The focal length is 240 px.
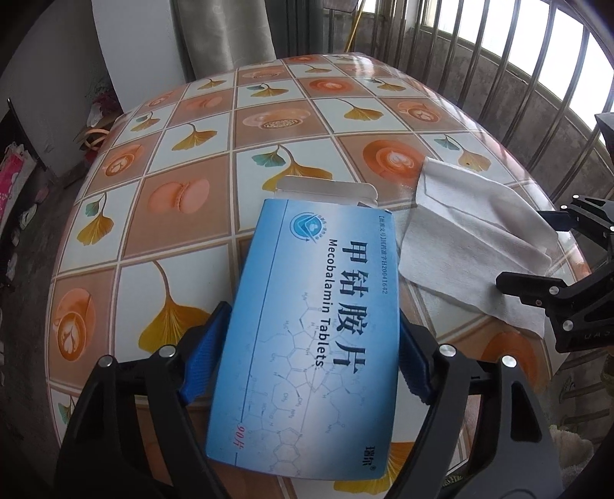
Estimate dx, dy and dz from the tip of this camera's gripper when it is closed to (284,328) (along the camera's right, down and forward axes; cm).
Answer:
(-0.9, -0.2, -4.4)

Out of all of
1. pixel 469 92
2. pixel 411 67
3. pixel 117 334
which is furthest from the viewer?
pixel 411 67

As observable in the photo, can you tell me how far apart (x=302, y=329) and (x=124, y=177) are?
10.22 inches

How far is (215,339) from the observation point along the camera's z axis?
3.49 inches

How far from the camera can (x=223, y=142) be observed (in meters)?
0.221

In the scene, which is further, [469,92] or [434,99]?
[469,92]

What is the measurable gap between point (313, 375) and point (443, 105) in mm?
430

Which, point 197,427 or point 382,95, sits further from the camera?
point 382,95

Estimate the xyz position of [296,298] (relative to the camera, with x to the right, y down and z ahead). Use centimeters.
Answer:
(-0.5, 2.2, 9.5)

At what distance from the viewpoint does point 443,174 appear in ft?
0.642

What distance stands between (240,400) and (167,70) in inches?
35.55

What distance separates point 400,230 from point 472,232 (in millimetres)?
68

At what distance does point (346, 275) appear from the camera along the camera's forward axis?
0.101 metres

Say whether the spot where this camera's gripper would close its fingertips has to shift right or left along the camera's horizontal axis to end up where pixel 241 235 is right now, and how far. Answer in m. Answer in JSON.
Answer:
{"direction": "left", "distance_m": 0.045}

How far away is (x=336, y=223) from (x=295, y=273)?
35 mm

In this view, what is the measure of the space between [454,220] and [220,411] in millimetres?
198

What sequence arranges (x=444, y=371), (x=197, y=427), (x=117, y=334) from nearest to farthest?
(x=444, y=371) < (x=197, y=427) < (x=117, y=334)

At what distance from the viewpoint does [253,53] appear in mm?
548

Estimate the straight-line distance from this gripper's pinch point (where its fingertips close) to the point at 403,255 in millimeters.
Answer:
71

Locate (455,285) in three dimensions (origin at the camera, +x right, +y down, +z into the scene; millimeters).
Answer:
(99, 28, 134)

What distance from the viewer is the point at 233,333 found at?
3.35 inches

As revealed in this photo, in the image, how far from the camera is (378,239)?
0.113 meters

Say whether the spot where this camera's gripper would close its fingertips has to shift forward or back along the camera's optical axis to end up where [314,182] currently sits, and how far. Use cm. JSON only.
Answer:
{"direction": "forward", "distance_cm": 4.4}

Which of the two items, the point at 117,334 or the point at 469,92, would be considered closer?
the point at 117,334

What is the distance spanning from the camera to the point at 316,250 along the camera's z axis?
109mm

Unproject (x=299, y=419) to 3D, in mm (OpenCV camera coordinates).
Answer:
(-3, 60, 64)

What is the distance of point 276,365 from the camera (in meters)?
0.078
